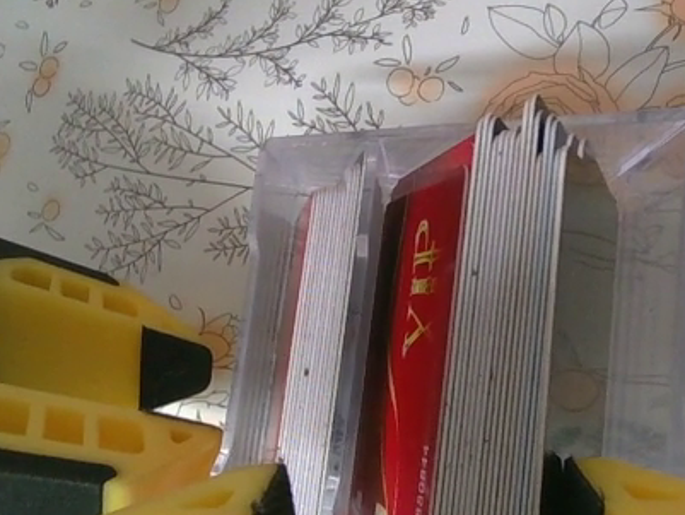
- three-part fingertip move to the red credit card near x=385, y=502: left: 0.7cm, down: 1.8cm, forward: 1.5cm
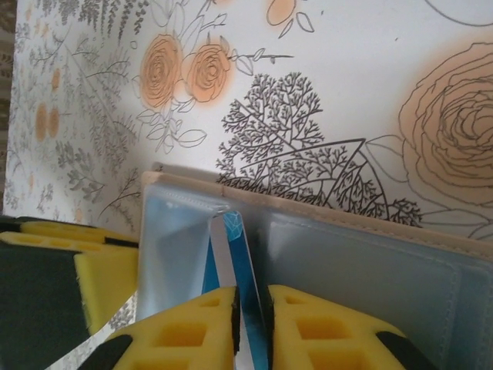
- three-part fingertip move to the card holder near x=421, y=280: right: 4.3cm, up: 1.7cm, back: 1.1cm
